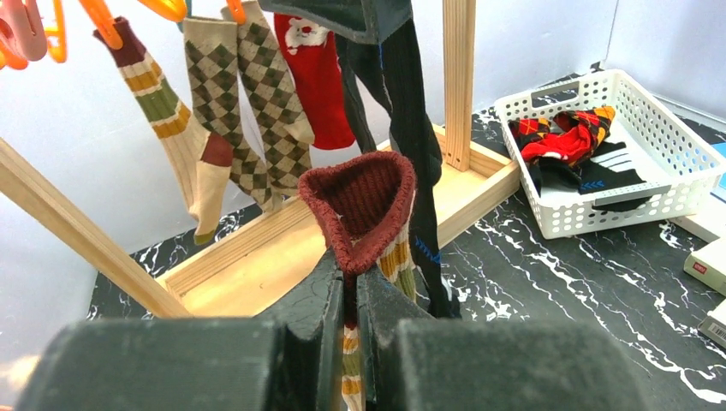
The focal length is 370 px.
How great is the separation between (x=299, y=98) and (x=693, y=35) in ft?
2.368

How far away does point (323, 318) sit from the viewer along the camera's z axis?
7.6 centimetres

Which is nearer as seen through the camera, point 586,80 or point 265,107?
point 265,107

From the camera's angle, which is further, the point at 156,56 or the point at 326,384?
the point at 156,56

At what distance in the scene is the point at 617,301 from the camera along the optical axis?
1.457 ft

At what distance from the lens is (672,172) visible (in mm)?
521

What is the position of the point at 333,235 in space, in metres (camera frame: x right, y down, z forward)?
(-0.008, 0.009, 0.130)

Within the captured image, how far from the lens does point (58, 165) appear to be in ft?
1.997

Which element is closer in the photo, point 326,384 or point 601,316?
point 326,384

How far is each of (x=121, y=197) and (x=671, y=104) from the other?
106.9 centimetres

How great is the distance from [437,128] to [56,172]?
26.54 inches

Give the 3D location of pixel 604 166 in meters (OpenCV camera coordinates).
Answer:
(0.388, -0.067, 0.572)

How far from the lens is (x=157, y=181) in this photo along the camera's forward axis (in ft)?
2.216

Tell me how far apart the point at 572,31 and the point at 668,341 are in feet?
2.167

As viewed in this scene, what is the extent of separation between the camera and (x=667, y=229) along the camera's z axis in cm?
49.8

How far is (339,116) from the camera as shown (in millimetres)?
520

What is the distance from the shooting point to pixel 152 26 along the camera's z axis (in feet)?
1.786

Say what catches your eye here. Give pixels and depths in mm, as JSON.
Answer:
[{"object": "striped fabric sock", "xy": [364, 197], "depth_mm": 150}]
